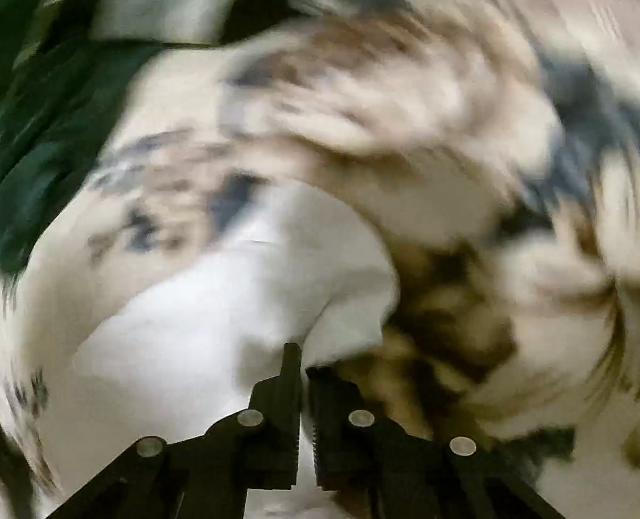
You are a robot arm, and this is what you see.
**How far does the camera sit from point [451, 210] (m)?**
0.14

**Relative to the camera, is point [30, 362] farther off than point [397, 203]? Return a boolean.**
True

**What is the distance between point [483, 198] and point [245, 458], measured point to point (m)?**
0.14

**Tell me the distance between the camera and point [483, 198]. I need it in m.**
0.13

**From this vantage point, how far off is point [245, 458] (m)?**
0.07

**What is the true 3D distance from point [347, 477] to point [30, 362] (m)?**
0.33

**how much farther is point [509, 396] compared to point [347, 477]
I need it in m.**
0.04

